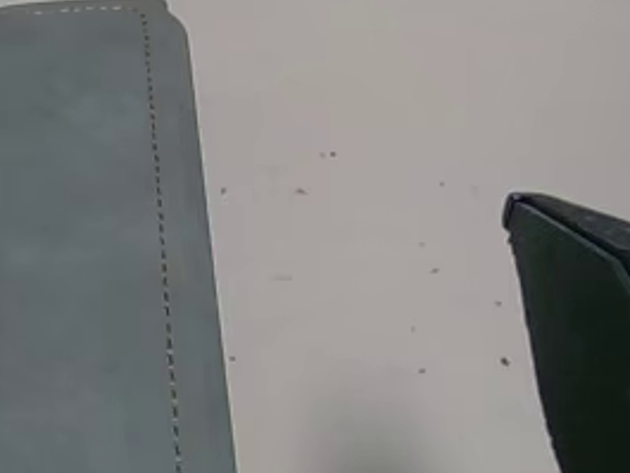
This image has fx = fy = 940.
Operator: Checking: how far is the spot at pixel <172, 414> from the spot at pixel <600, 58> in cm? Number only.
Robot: 17.1
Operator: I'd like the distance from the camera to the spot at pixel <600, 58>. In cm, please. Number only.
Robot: 26.4
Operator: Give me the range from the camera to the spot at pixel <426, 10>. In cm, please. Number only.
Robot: 27.9
